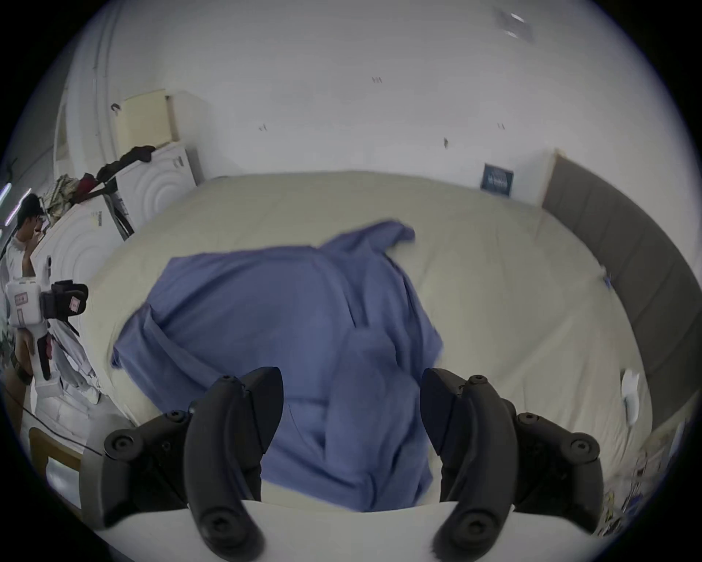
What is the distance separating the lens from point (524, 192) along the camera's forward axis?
0.801 metres

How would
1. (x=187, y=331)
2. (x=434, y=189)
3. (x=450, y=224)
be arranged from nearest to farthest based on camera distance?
1. (x=187, y=331)
2. (x=450, y=224)
3. (x=434, y=189)

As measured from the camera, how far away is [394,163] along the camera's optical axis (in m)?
0.920

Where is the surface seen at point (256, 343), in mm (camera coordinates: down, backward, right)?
(83, -250, -126)

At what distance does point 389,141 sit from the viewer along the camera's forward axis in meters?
0.849

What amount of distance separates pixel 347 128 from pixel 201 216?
77.6 cm

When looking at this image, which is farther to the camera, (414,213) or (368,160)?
(368,160)

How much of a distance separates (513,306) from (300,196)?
0.694 metres

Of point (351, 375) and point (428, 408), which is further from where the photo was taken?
point (351, 375)

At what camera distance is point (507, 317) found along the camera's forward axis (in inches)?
11.92

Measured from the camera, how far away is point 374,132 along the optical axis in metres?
0.835

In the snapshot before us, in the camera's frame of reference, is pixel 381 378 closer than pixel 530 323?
Yes

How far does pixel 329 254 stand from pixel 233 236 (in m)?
0.306

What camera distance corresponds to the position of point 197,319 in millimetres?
297

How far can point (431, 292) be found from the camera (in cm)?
35.2

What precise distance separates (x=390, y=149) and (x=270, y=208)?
66.8 centimetres

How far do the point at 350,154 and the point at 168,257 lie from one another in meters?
0.924

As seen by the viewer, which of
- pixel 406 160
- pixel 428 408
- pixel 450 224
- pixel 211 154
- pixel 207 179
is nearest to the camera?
pixel 428 408

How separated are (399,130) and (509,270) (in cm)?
82.3

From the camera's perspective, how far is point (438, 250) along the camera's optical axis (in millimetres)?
432

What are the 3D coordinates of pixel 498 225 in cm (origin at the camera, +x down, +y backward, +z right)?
(-17.3, -52.6, 45.6)

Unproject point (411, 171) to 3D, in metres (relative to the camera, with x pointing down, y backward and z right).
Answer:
(-0.554, -0.931, 0.307)

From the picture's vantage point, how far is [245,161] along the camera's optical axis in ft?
3.459
